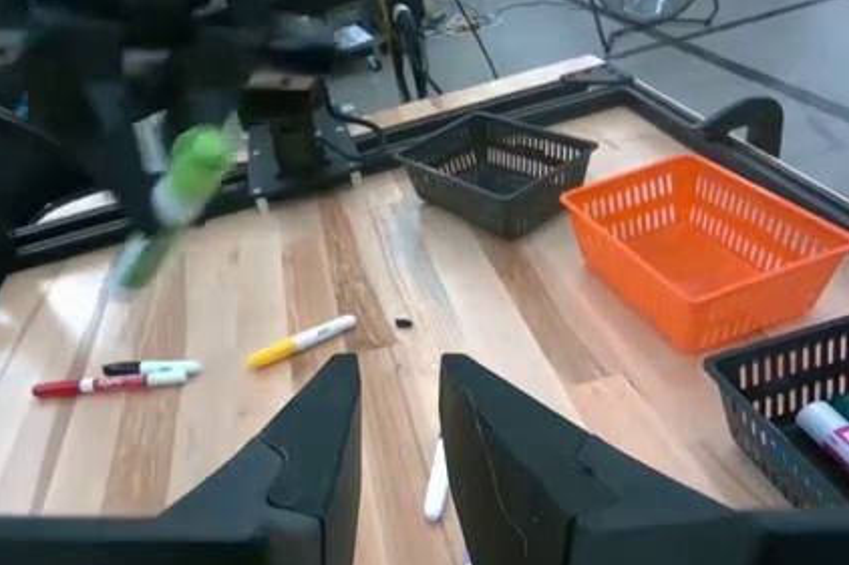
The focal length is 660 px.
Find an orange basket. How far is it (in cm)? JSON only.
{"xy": [721, 260], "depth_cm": 47.3}
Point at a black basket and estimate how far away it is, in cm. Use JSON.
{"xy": [491, 167], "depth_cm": 66.4}
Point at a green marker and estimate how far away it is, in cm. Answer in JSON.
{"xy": [188, 185], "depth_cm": 22.8}
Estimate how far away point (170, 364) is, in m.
0.516
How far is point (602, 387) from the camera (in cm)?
40.7
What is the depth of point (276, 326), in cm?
54.0
